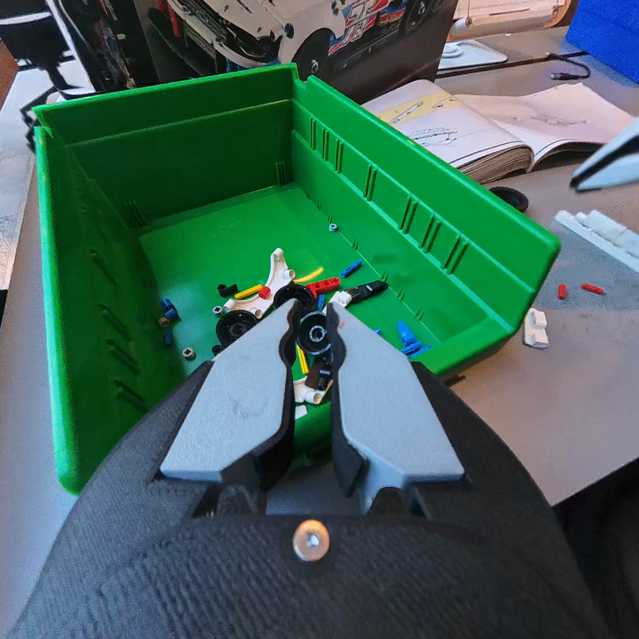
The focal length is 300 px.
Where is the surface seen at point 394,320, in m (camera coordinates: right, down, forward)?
(0.060, 0.002, 0.238)

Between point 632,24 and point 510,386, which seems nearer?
point 510,386

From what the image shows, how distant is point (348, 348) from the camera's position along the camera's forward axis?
0.328 feet

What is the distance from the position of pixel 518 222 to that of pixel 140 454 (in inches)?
7.19

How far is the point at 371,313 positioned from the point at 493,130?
11.08 inches

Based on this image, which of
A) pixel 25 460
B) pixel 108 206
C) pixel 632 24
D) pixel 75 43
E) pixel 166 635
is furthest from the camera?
pixel 632 24

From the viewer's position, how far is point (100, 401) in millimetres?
111

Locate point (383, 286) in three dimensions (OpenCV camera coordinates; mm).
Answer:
(54, -27, 253)

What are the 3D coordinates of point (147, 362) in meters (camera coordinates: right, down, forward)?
(-0.100, 0.026, 0.172)

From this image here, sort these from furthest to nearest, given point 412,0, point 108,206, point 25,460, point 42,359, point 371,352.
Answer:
point 412,0
point 108,206
point 42,359
point 25,460
point 371,352

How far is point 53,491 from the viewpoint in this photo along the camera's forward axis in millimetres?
166

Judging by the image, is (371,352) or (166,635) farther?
(371,352)

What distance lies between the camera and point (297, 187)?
34.2 centimetres

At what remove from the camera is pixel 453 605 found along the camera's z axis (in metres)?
0.041

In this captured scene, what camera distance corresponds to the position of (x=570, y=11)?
44.37 inches

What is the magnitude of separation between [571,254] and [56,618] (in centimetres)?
38.8

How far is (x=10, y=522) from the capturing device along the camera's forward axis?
0.511 ft

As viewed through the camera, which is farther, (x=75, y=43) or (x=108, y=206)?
(x=75, y=43)

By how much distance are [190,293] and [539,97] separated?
24.67 inches

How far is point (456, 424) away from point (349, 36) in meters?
0.494

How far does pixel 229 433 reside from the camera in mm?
71

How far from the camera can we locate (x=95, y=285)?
0.156 m

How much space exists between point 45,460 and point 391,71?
22.55 inches
